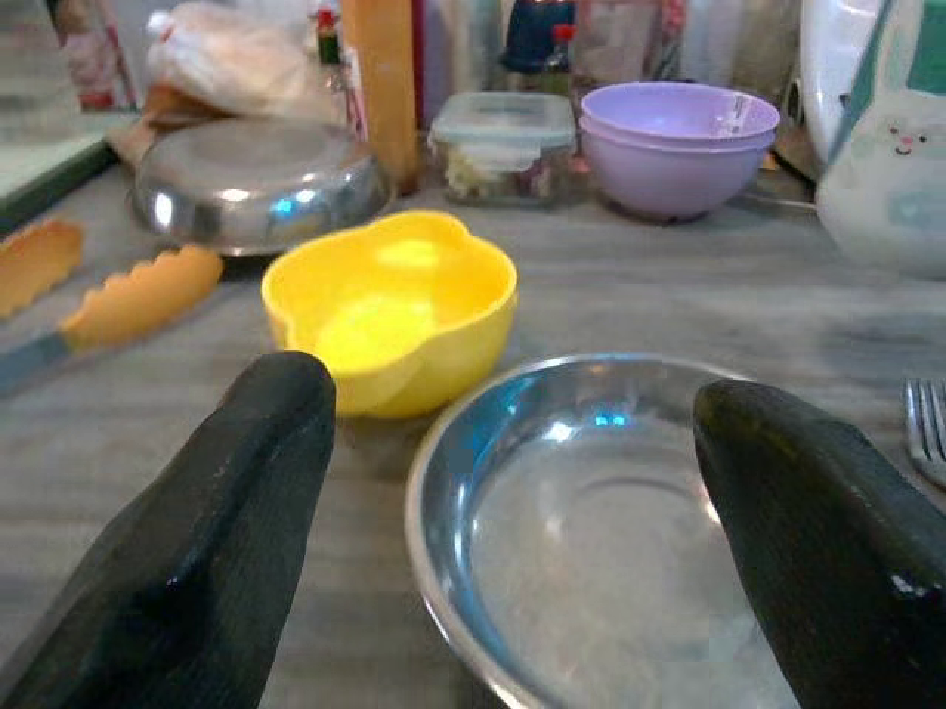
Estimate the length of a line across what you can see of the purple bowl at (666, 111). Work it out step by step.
True size: about 14.6 cm
Edges: (583, 104), (777, 121)
Size in the image = sqrt((777 - 583)^2 + (121 - 104)^2) = 195 px
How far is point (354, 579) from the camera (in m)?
0.199
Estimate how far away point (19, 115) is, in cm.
53.1
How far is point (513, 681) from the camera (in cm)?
14.4
